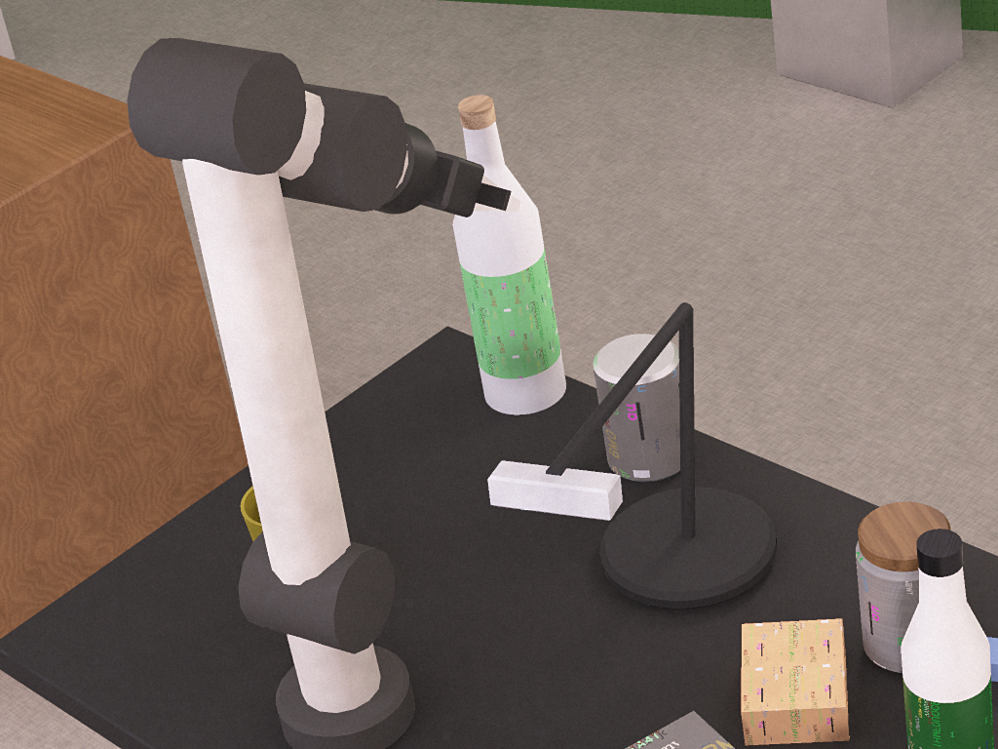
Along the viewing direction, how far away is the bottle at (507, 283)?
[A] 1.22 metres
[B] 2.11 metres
[B] 2.11 metres
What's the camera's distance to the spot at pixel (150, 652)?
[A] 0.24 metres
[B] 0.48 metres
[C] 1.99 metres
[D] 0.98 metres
[C] 1.99 metres
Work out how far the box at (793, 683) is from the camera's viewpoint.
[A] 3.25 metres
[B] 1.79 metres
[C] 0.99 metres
[B] 1.79 metres
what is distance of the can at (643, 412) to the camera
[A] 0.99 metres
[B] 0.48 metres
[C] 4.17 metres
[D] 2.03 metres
[D] 2.03 metres
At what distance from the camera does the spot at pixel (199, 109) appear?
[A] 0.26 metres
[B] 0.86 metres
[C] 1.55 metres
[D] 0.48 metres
[C] 1.55 metres
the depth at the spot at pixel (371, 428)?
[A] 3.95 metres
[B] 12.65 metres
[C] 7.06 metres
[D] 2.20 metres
[D] 2.20 metres
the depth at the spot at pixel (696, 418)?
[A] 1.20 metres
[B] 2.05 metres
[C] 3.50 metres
[C] 3.50 metres
